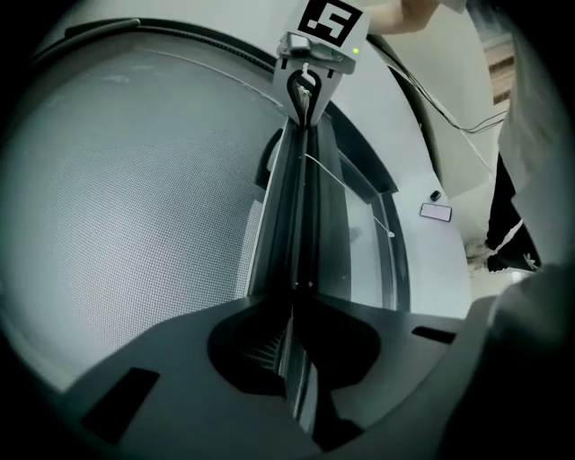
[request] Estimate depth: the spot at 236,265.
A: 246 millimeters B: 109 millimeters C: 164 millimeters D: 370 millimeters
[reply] C: 164 millimeters
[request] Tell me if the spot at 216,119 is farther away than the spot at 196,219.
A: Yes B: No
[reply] A: Yes
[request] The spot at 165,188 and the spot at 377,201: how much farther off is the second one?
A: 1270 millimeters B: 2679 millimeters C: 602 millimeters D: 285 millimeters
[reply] C: 602 millimeters
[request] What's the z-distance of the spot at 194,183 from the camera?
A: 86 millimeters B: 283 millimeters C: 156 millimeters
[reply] C: 156 millimeters
